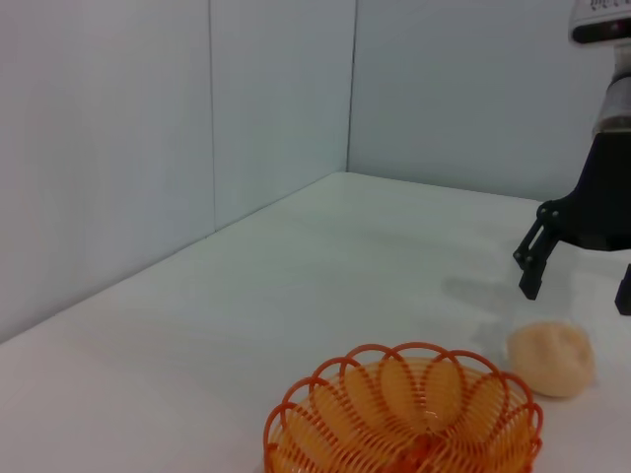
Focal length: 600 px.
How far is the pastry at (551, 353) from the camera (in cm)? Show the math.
Real size ≈ 5.5 cm
Edge pixels: (551, 321), (551, 397)
Size in pixels = 397 - 321 = 76 px
Distance = focal length · real size / size in pixels = 600 · 5.5 / 76 = 43.4 cm
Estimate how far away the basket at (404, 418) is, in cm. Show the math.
Real size ≈ 15.7 cm
Edge pixels: (275, 407), (540, 407)
Size in pixels = 540 - 275 = 265 px
Distance = focal length · real size / size in pixels = 600 · 15.7 / 265 = 35.5 cm
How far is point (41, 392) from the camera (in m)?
0.427
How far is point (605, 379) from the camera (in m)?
0.473
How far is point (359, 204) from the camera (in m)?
0.869
